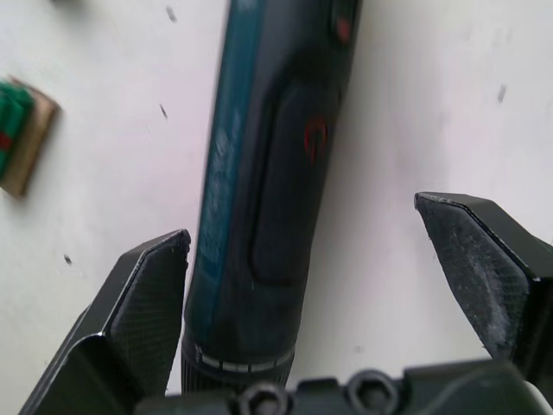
Query: Could you estimate how far the spot at (x=452, y=206) is from the camera?
Result: 8.4 cm
Query: Report the depth value at the spot at (x=75, y=124).
Result: 12.9 cm
Query: the spot at (x=136, y=396) vs the spot at (x=63, y=100), which is further away
Result: the spot at (x=63, y=100)
Query: Camera-to-spot at (x=152, y=250) range?
Result: 8.6 cm
Query: the depth at the spot at (x=117, y=283)?
Result: 7.2 cm
Query: What's the camera's distance to the spot at (x=149, y=345)?
Result: 7.3 cm
Query: What's the 3D distance the spot at (x=452, y=206) to the spot at (x=75, y=124)?
Result: 13.4 cm
